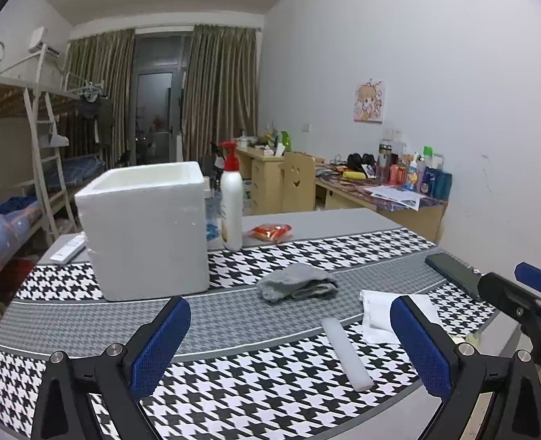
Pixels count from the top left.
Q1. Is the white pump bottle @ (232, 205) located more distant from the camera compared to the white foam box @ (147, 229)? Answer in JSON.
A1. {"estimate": true}

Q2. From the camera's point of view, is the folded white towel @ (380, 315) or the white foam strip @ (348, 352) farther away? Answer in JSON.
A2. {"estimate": "folded white towel"}

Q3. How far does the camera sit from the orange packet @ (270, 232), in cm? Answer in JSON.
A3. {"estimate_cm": 49.8}

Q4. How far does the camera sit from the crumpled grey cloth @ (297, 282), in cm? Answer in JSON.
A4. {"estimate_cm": 31.6}

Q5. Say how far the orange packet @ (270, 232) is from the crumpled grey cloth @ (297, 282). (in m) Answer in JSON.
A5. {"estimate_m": 0.194}

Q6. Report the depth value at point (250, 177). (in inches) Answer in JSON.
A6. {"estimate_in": 107.9}

